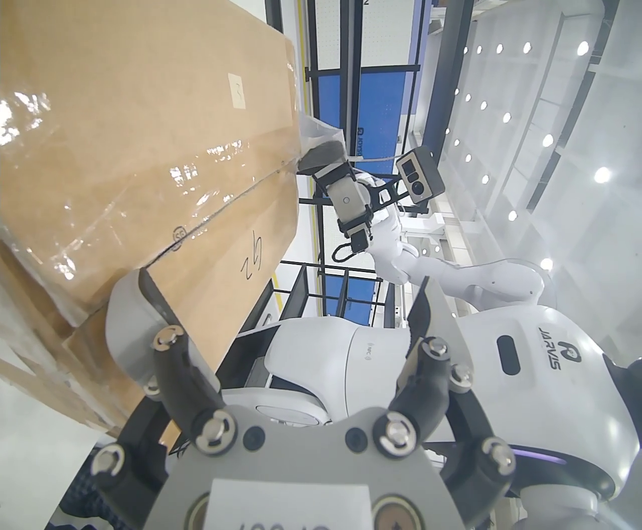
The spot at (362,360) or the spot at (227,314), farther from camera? the spot at (362,360)
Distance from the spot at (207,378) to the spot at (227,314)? 118 millimetres
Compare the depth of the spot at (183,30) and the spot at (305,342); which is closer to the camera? the spot at (183,30)
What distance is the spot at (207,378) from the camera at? 77 millimetres
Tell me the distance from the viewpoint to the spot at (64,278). 78 millimetres
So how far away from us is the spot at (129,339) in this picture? 79 millimetres
